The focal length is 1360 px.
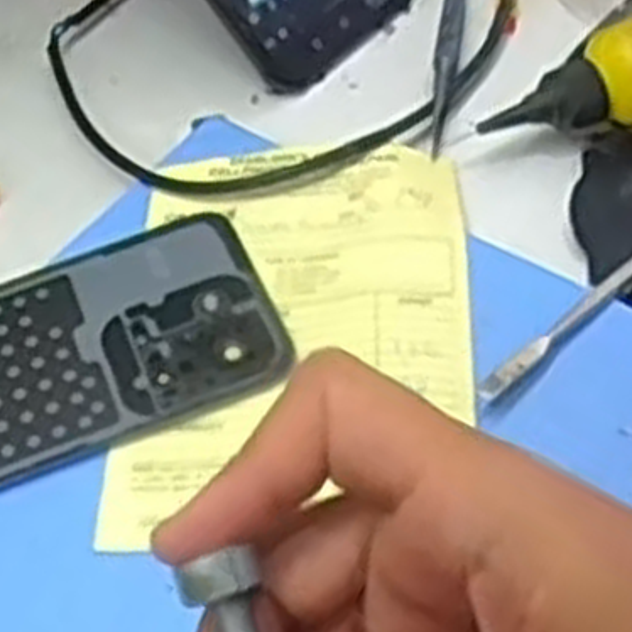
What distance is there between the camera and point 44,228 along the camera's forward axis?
1.514 feet

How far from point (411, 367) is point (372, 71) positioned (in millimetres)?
150

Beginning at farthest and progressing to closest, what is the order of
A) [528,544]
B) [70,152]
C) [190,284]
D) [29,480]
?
[70,152] > [190,284] > [29,480] > [528,544]

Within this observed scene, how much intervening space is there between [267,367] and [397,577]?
13.2 cm

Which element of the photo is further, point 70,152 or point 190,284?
point 70,152

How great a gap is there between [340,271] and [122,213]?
8.2cm

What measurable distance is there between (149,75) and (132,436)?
173 mm

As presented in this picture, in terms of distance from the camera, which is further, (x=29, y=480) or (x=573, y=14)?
(x=573, y=14)

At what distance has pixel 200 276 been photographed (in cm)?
42.8

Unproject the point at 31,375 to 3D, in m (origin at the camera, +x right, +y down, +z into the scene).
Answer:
(-0.086, 0.018, 0.410)

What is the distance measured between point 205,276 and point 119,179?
60 millimetres

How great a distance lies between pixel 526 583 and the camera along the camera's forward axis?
260 mm

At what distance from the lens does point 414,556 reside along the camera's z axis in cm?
27.4

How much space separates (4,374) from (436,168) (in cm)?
15.8

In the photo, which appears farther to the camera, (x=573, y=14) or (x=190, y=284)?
(x=573, y=14)

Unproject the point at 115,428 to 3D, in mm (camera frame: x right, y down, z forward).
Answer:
(-58, 32, 394)

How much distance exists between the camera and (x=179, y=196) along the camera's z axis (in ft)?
1.49

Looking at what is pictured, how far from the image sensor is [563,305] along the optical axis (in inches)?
16.12

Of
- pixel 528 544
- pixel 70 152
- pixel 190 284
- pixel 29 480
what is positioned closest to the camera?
pixel 528 544

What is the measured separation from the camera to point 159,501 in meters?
0.38

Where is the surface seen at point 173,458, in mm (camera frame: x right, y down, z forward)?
(-41, 40, 389)

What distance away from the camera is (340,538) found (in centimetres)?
29.0

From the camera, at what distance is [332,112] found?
0.49m
